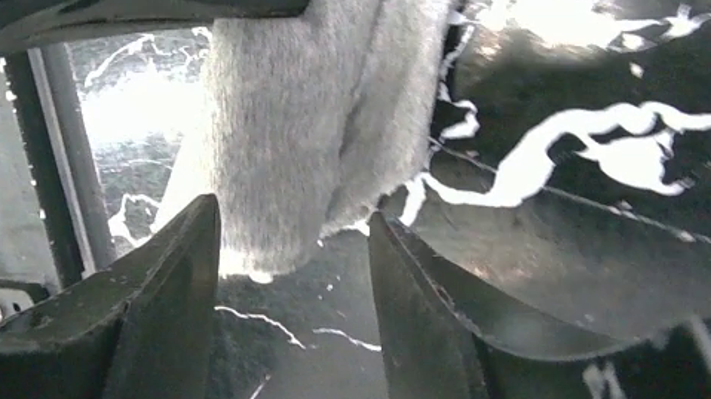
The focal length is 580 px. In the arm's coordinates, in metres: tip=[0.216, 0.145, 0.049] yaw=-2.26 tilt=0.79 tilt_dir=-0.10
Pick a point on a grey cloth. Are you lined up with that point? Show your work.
Grey cloth: at (313, 119)
Spot straight below the gripper: (320, 204)
Offset right in the image ~ -0.002 m
Offset up in the image ~ 0.024 m
Image right, in the arm's axes = (cos(yaw), sin(yaw)) = (cos(-2.26), sin(-2.26)) = (-0.636, -0.772)
Image up, in the arm's axes = (-sin(yaw), cos(yaw)) = (0.772, -0.636)
Move = offset right * image right + offset up * image up = -0.002 * (-0.636, -0.772) + 0.024 * (0.772, -0.636) = (0.020, -0.014) m
Goal = tip + move = (0.216, 0.145) + (0.020, -0.014) = (0.236, 0.131) m
Distance to move = sqrt(0.020**2 + (-0.014)**2) = 0.024 m
Lined up (within 0.02 m)? 0.024 >= 0.02, so no
